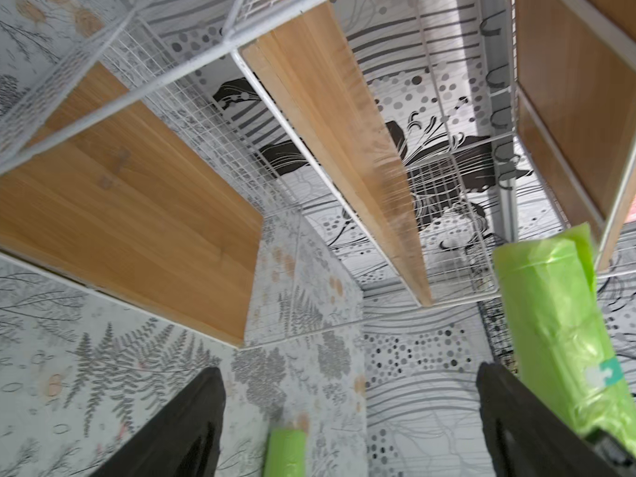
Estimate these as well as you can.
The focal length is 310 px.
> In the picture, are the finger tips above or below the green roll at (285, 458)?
In the picture, the finger tips are above the green roll at (285, 458).
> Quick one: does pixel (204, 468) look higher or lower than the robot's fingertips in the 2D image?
Pixel (204, 468) is lower in the 2D image.
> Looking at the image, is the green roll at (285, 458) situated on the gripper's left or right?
Left.
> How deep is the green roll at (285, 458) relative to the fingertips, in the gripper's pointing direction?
Approximately 5.9 inches.
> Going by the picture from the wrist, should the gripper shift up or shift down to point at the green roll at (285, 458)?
The gripper should go down.
